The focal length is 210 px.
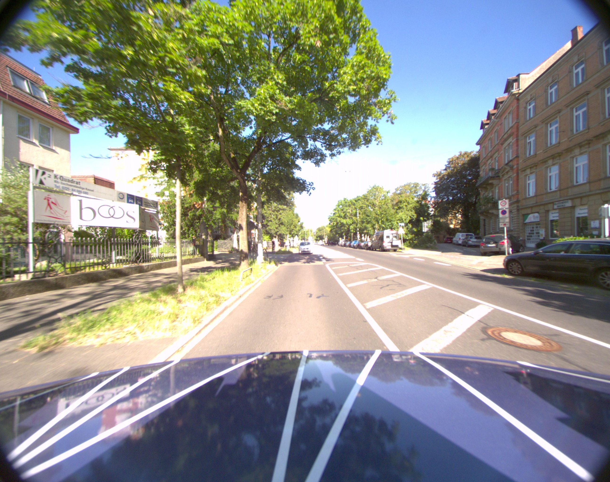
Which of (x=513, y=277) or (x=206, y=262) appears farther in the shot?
(x=206, y=262)

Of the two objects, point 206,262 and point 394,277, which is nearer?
point 394,277

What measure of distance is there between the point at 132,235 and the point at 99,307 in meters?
7.20

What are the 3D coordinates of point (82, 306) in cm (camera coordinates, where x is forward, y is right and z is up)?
(502, -523, -147)

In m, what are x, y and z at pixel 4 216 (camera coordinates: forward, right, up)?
(6.97, -9.81, 0.87)

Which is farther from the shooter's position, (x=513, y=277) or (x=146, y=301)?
(x=513, y=277)

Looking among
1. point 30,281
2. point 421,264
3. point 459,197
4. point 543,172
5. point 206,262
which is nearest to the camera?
point 30,281

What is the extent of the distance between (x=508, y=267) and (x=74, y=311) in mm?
14492

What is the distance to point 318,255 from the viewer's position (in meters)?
21.6

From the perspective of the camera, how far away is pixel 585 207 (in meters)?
16.1

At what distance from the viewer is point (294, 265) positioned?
14210 millimetres

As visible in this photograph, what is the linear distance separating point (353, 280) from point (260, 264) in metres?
6.32

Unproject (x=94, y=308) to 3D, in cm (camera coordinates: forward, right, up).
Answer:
(490, -485, -149)

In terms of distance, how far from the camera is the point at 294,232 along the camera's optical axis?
35.9 metres

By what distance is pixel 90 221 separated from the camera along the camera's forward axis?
799cm

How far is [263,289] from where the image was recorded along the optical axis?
756 cm

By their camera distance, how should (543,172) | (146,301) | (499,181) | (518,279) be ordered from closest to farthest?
(146,301), (518,279), (543,172), (499,181)

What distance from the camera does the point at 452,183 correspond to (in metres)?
42.3

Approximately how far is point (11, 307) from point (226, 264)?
9187 mm

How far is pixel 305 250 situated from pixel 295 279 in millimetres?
15130

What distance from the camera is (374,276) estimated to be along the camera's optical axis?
9070 millimetres

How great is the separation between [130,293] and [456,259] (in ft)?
61.4

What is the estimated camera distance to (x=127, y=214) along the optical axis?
901 centimetres
